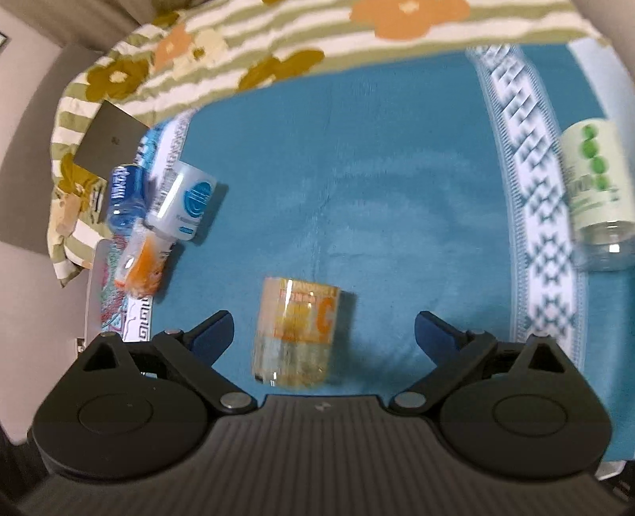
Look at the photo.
At what distance from the camera does the cup seen at (x=297, y=330) appear? No need to be exact. Spell it out.
One hundred ninety-one millimetres

Depth of the spot at (x=192, y=217) from the viewer? No need to be exact. Spell it out.
Two hundred ninety-four millimetres

please estimate depth for the teal cloth seen at (x=358, y=190)
No need to be exact. Spell it out.
Two hundred sixty-two millimetres

what's the real distance the cup seen at (x=297, y=330) to the teal cloth seen at (x=358, y=190)
No need to be exact. Spell it out.
One hundred thirty-seven millimetres

The spot at (x=285, y=151) — depth? No need to be exact. Spell it out.
Three hundred three millimetres

